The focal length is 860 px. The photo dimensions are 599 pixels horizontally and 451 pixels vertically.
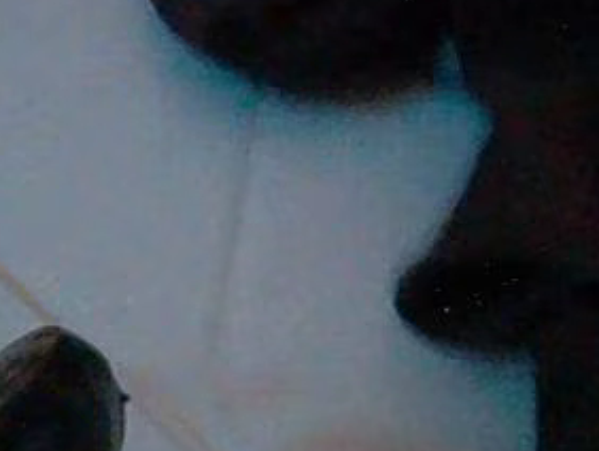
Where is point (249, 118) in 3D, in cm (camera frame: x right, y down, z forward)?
(-1.1, -2.3, 19.6)

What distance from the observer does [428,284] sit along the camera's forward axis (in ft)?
0.419

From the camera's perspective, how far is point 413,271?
137 mm

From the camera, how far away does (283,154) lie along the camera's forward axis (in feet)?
0.611

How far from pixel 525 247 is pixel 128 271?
8.1 centimetres

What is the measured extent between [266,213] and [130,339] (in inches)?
1.50

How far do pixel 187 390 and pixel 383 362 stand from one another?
0.033 m

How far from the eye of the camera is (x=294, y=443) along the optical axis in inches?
5.28

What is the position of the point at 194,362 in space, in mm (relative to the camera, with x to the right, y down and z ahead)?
(-18, 24, 148)

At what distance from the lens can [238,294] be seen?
0.521ft

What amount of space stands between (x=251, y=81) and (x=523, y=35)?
74 millimetres

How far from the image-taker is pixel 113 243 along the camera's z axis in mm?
173

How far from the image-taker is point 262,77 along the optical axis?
7.87 inches

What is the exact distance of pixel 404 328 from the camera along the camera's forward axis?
147 mm

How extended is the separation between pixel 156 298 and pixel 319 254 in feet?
0.105

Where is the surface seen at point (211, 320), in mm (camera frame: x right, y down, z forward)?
(-16, 17, 155)

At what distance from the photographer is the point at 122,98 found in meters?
0.206
